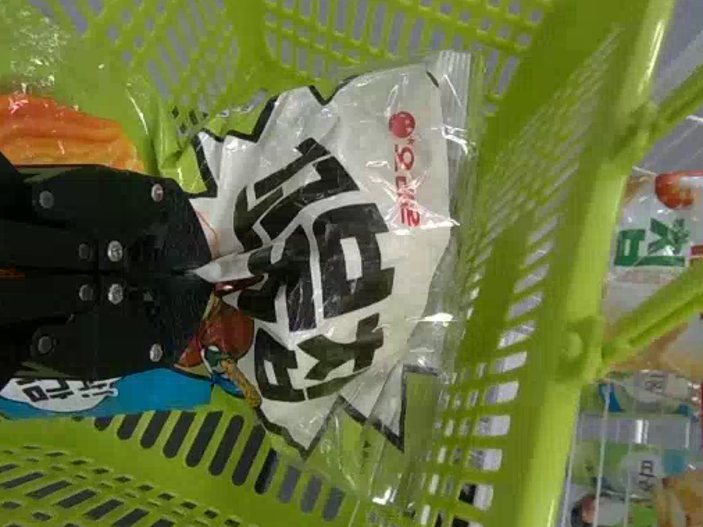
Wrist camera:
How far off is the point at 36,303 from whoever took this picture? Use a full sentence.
From the lens, the point at 36,303 is about 11.1 cm away.
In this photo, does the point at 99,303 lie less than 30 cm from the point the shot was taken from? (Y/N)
Y.
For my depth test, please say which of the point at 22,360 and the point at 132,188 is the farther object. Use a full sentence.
In terms of distance to the camera, between the point at 22,360 and the point at 132,188 the larger belongs to the point at 132,188.
